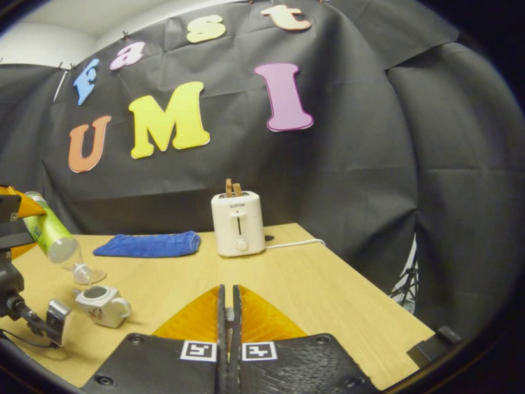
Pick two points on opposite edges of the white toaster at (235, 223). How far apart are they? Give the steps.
True span ≈ 12.4 cm
Edges: (213, 226), (262, 221)
Span in the image = sqrt((262 - 213)^2 + (226 - 221)^2) = 49 px
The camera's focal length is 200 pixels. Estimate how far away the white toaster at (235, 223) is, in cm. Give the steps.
Depth = focal length * true span / span in the image = 200 * 12.4 / 49 = 50.6 cm
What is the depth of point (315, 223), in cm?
69.3
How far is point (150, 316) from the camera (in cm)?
25.0
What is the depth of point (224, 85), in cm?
68.6
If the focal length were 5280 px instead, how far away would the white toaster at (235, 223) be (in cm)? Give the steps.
Depth = focal length * true span / span in the image = 5280 * 12.4 / 49 = 1336.2 cm
